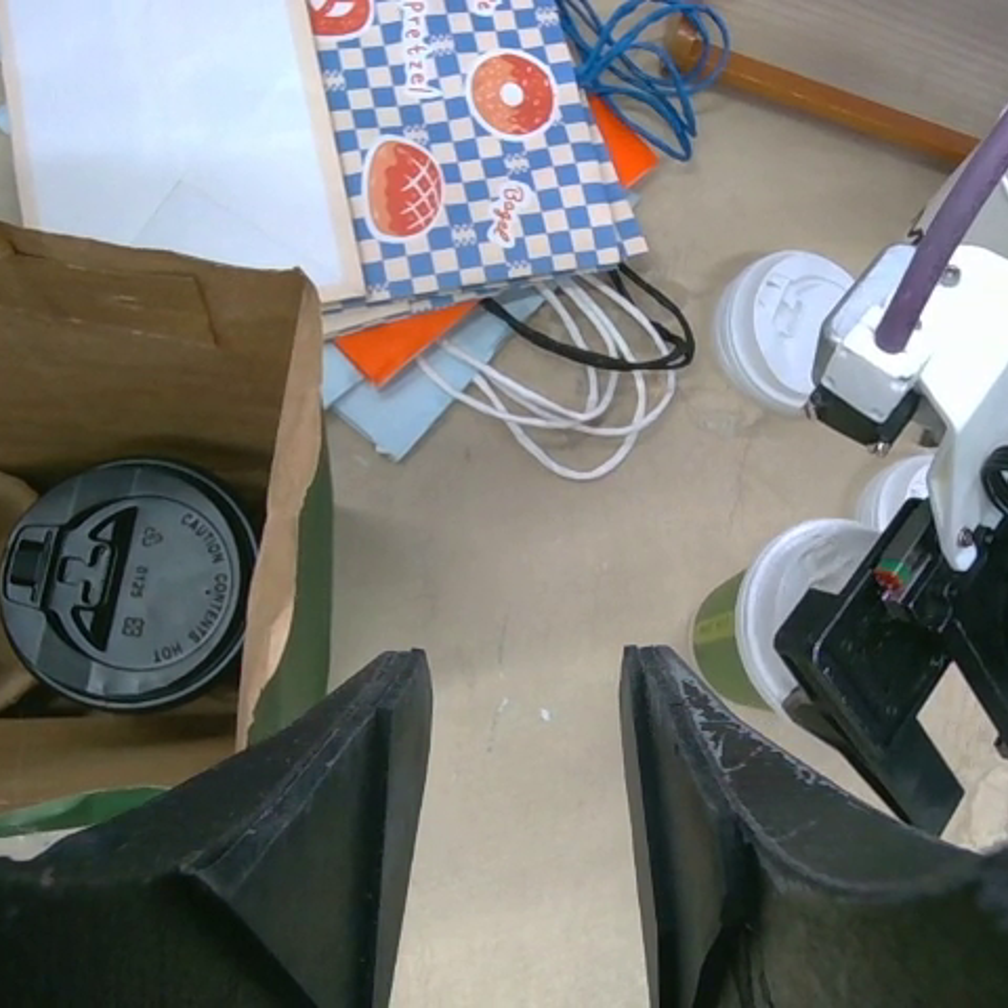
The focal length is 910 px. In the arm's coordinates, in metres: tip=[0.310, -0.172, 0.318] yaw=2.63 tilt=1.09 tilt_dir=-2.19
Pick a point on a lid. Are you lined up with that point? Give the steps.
Lid: pixel (133, 547)
Where the gripper would land if lowered straight down: (426, 711)
Error right in the image ≈ -0.106 m
Error up in the image ≈ 0.048 m
Image right, in the arm's axes = (cos(yaw), sin(yaw)) = (cos(2.63), sin(2.63)) = (-0.872, 0.490)
Image up, in the arm's axes = (-sin(yaw), cos(yaw)) = (-0.490, -0.872)
Move = error right × image right + error up × image up = -0.106 × (-0.872, 0.490) + 0.048 × (-0.490, -0.872) = (0.069, -0.094) m
Target = tip + move = (0.310, -0.172) + (0.069, -0.094) = (0.379, -0.266) m
Distance to move = √(0.069² + (-0.094)²) = 0.117 m
Lined up (within 0.02 m)? 0.117 ≥ 0.02, so no
